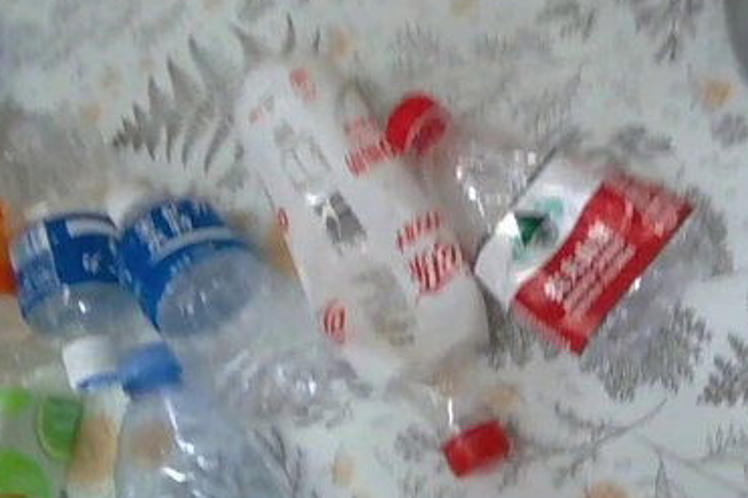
Does the crushed red-label bottle at pixel (581, 246) lie within pixel columns width / 2 to width?
A) yes
B) no
Answer: A
Counting pixel rows from the top of the image, which of the loose red cap at pixel (478, 444) or the crushed red-label bottle at pixel (581, 246) has the lower row index?
A) the crushed red-label bottle
B) the loose red cap
Answer: A
